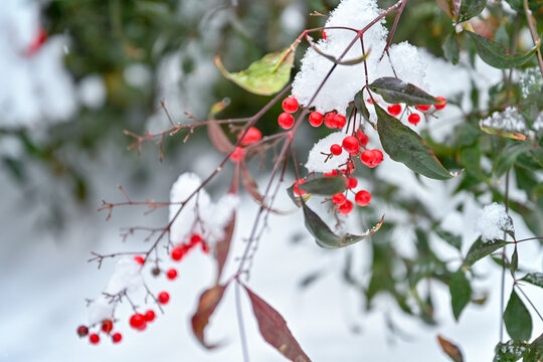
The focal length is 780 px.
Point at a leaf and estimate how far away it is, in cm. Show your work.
Location: (263, 72)
Edge pixels: (226, 77), (292, 66)
Size in pixels = sqrt((292 - 226)**2 + (77 - 66)**2) = 67 px
Real size ~ 3.0 cm
Depth = focal length * real size / size in pixels = 780 * 3.0 / 67 = 34.9 cm
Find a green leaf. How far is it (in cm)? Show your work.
Location: (408, 147)
Edge pixels: (374, 105), (446, 179)
Size in pixels = sqrt((446 - 374)**2 + (179 - 105)**2) = 103 px
Real size ~ 4.5 cm
Depth = focal length * real size / size in pixels = 780 * 4.5 / 103 = 34.1 cm
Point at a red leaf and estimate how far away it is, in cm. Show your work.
Location: (224, 246)
Edge pixels: (216, 282), (234, 211)
Size in pixels = sqrt((234 - 216)**2 + (282 - 211)**2) = 73 px
Real size ~ 3.8 cm
Depth = focal length * real size / size in pixels = 780 * 3.8 / 73 = 40.6 cm
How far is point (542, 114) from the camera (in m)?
0.400
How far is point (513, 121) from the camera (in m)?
0.397
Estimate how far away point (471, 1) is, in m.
0.358
